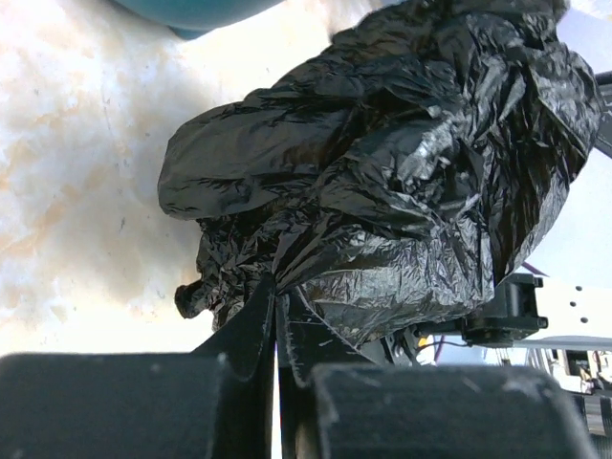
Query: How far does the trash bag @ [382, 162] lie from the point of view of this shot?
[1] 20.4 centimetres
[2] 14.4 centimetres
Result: [2] 14.4 centimetres
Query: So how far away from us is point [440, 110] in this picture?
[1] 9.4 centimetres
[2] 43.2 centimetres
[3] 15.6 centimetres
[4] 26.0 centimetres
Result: [3] 15.6 centimetres
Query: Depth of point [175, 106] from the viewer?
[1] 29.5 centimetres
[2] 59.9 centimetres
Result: [1] 29.5 centimetres
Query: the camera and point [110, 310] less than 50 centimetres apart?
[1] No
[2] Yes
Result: [2] Yes
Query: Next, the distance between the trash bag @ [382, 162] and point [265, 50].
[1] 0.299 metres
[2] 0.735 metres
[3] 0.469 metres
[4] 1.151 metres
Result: [1] 0.299 metres
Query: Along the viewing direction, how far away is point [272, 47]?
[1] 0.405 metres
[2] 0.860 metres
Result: [1] 0.405 metres
